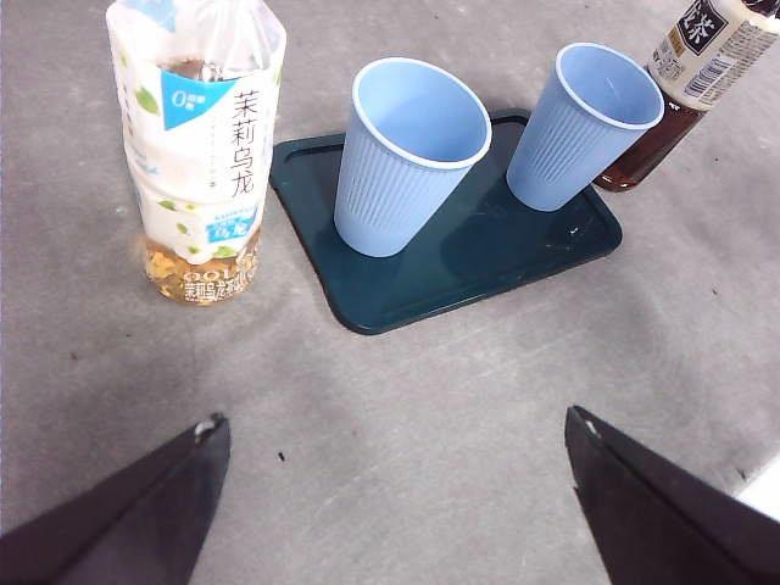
To swap the places of the blue cup near (573, 145) and the dark tea bottle near (719, 37), which way in the image must the blue cup near (573, 145) move, left or right?
[A] left
[B] right
[B]
If the dark tea bottle near (719, 37) tows the blue cup near (573, 145) behind it, which way is the pair heading in the image, left or right?
[A] left
[B] right
[B]
